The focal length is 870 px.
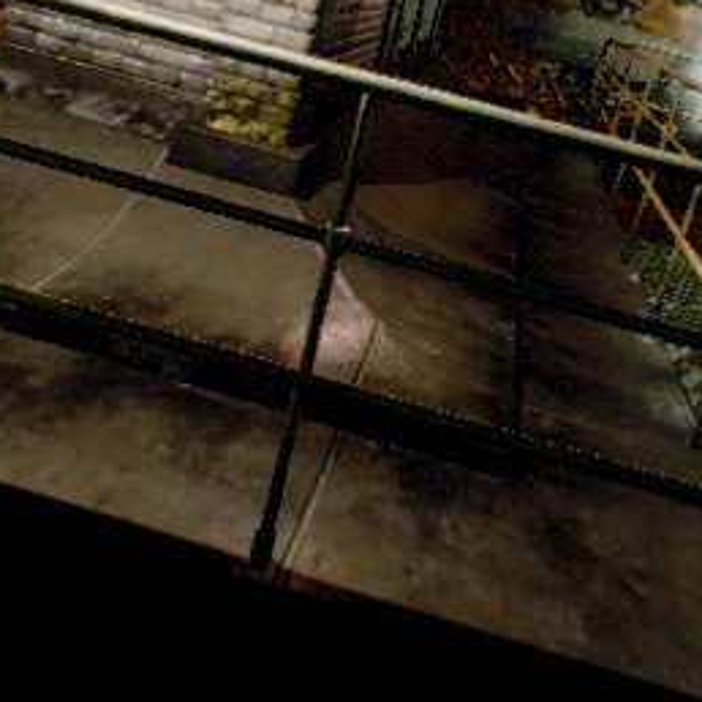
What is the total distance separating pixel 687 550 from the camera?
2.93m

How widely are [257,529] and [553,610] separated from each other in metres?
0.85

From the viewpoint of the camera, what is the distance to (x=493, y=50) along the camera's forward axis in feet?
40.8

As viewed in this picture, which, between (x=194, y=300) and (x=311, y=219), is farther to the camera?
(x=311, y=219)

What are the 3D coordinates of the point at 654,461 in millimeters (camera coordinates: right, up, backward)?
(1185, -406, -3424)

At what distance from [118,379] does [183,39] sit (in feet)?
4.87

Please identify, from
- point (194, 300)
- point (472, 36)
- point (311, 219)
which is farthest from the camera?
point (472, 36)

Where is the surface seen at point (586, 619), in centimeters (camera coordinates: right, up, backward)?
(66, -72, -253)

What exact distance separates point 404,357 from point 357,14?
132 inches

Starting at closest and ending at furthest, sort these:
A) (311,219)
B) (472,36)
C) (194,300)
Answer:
(194,300) → (311,219) → (472,36)

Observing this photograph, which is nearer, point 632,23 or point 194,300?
point 194,300

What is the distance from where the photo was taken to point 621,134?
11.9m

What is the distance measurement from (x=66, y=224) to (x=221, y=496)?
66.5 inches

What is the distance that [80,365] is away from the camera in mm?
3122

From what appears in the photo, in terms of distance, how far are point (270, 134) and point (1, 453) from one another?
6.68 feet

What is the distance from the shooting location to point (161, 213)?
154 inches

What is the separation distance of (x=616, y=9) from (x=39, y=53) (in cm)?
1071

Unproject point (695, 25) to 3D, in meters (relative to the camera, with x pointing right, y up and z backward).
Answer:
(5.30, 4.99, -12.45)

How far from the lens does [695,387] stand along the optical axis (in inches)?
489

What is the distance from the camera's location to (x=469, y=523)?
280 cm

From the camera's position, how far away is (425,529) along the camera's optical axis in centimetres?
273

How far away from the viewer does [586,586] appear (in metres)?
2.65
